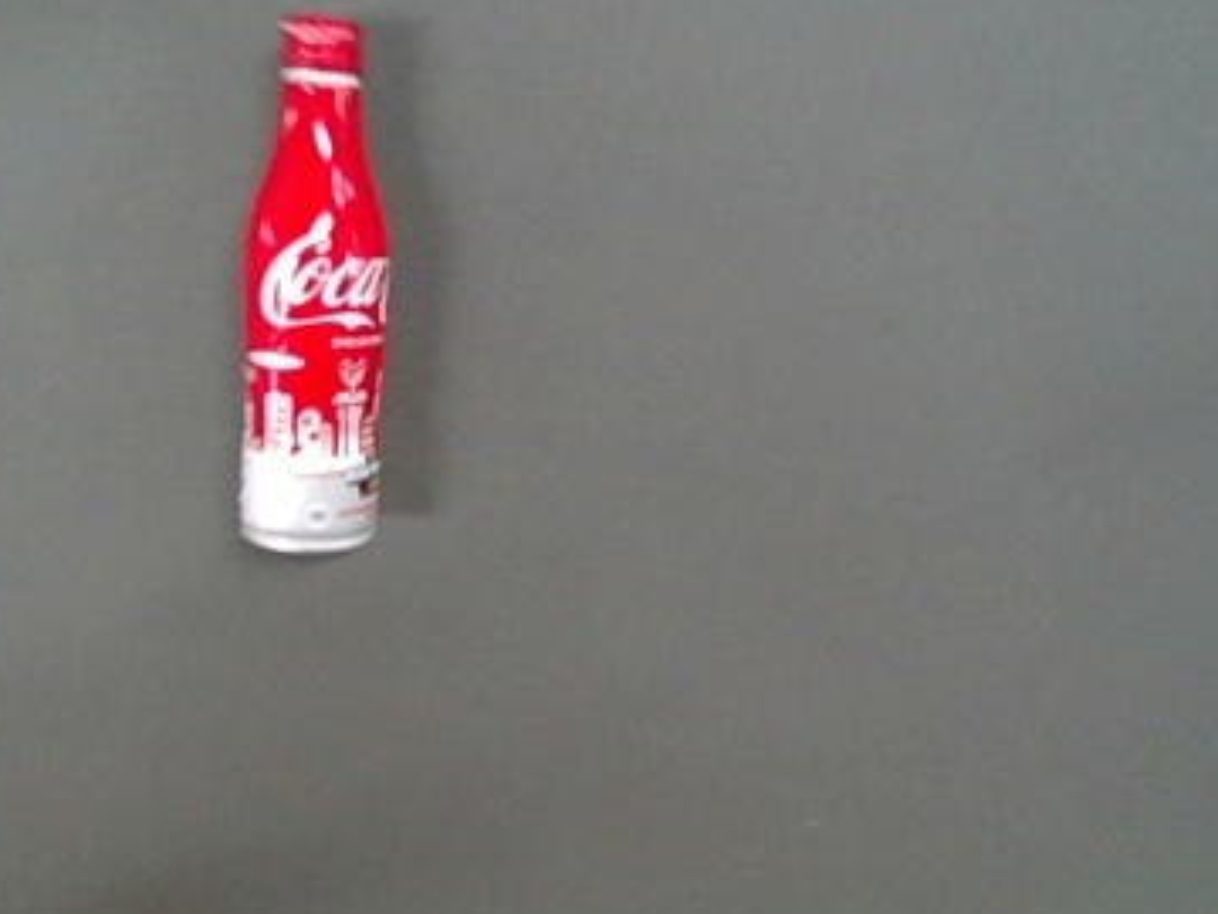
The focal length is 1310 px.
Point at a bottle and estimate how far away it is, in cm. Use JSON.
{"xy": [319, 245], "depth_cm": 44.3}
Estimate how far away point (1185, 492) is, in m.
0.542
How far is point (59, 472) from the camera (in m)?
0.510
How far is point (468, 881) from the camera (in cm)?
58.2
